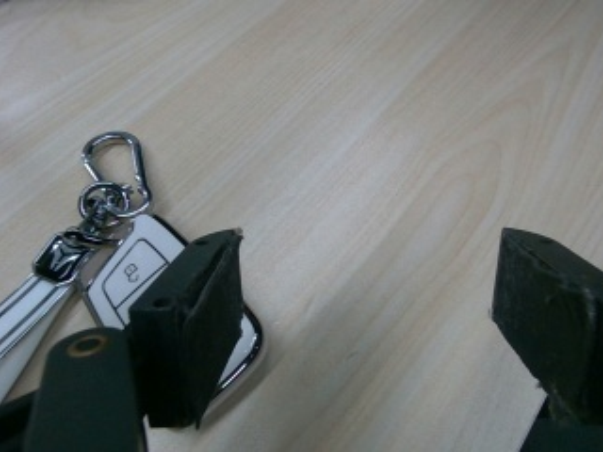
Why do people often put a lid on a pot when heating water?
A lid traps heat and steam, so the water boils sooner.
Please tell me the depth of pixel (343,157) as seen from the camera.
16.9cm
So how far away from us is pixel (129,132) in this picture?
17.6cm
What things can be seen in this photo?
A white car key fob with a metal clip and strap, black gripper fingers, and a light wood-grain surface are in view.
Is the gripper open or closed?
The gripper is open, with a wide gap between its fingers.
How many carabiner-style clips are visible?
There is one carabiner-style clip.
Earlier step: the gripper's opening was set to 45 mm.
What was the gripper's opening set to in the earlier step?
45 mm
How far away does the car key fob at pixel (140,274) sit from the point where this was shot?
13.4cm
